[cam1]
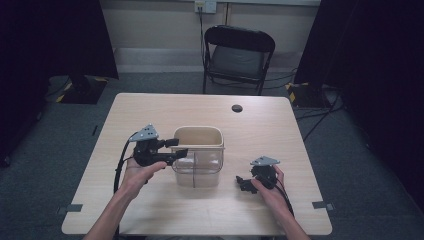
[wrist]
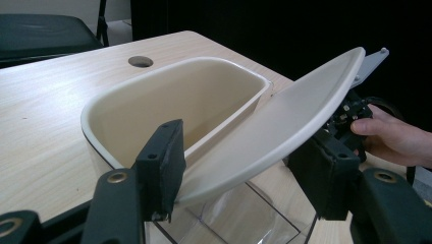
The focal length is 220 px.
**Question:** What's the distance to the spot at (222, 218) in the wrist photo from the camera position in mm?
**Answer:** 244

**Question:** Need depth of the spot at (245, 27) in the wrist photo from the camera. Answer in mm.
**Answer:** 866

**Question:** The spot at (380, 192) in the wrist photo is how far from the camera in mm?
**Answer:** 60

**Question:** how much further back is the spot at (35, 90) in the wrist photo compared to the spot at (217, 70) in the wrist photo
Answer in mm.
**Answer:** 104

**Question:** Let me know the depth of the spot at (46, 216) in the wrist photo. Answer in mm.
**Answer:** 208

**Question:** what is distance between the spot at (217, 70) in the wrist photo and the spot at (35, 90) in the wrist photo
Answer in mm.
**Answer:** 292

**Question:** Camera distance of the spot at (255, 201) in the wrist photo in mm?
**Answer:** 268

